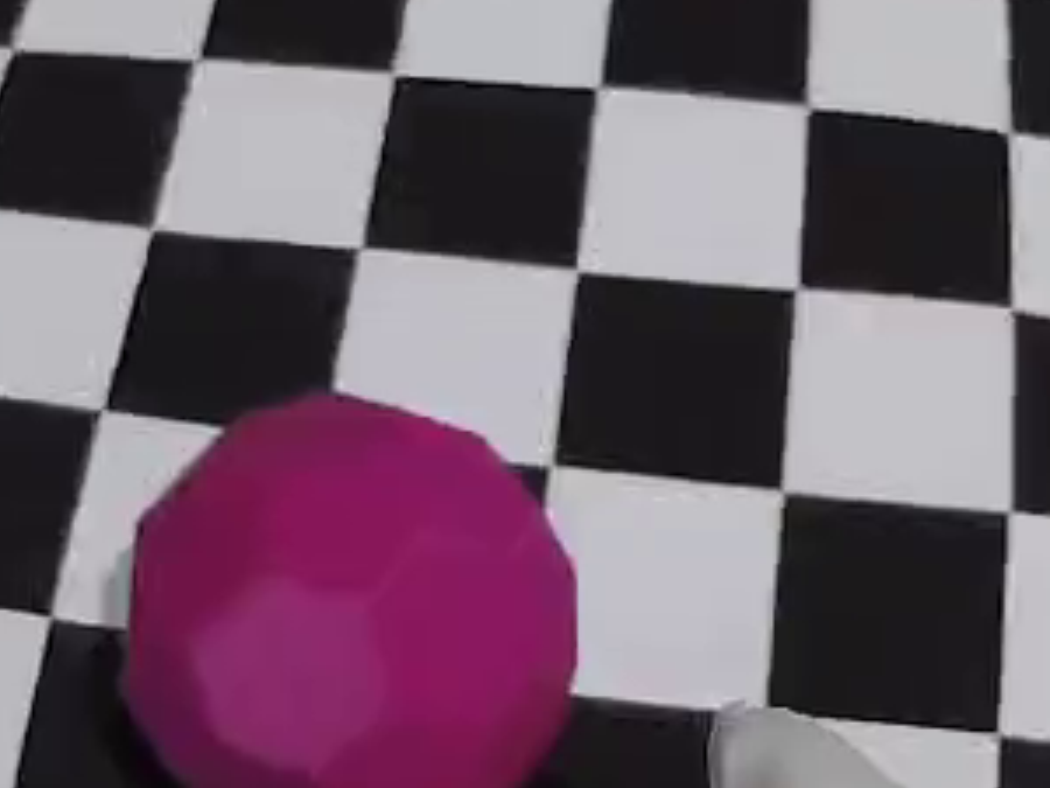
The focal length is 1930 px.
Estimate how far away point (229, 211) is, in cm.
17.9
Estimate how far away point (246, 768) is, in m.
0.128
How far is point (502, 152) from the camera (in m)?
0.181
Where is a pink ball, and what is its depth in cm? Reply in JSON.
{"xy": [351, 593], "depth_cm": 12.6}
